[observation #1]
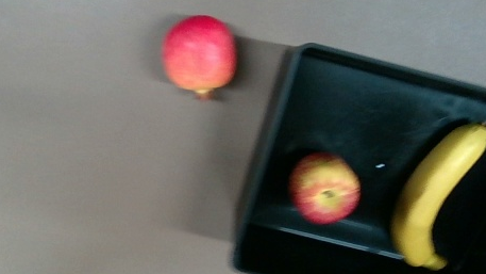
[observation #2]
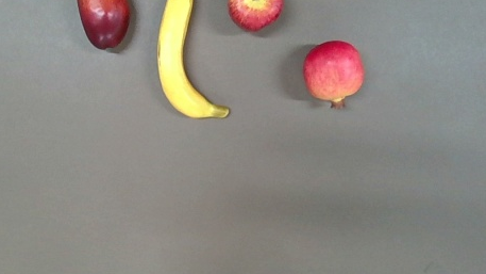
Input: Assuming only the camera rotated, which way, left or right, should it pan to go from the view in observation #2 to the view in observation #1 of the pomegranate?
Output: Right
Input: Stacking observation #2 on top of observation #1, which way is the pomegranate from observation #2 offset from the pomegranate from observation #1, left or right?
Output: Right
